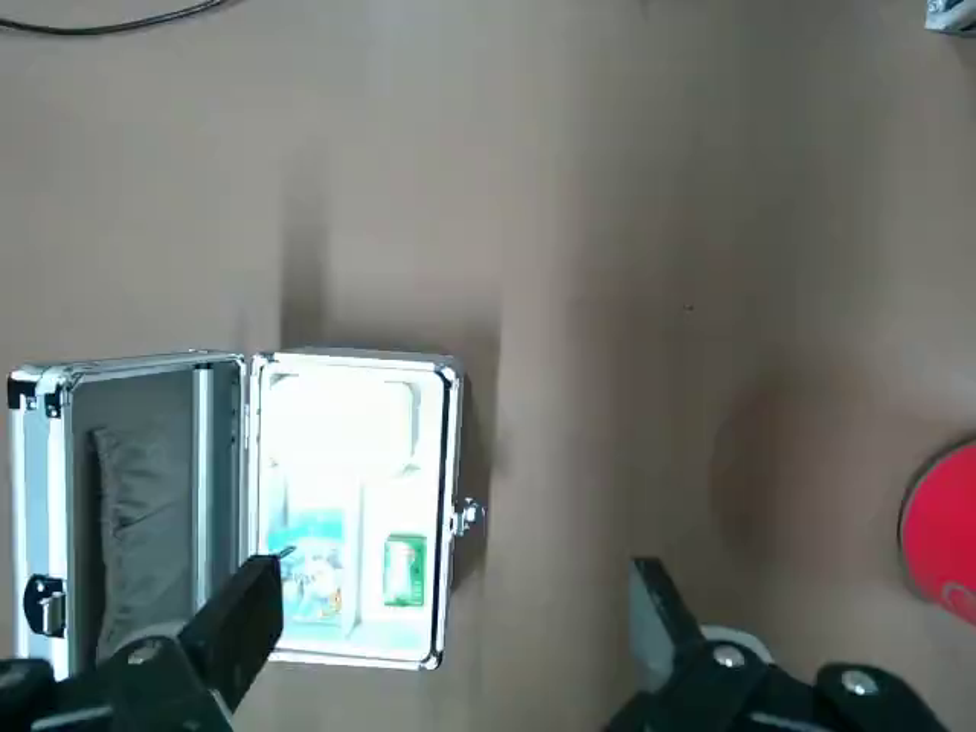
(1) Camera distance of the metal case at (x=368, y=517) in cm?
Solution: about 49.7 cm
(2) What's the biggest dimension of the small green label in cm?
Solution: about 6.2 cm
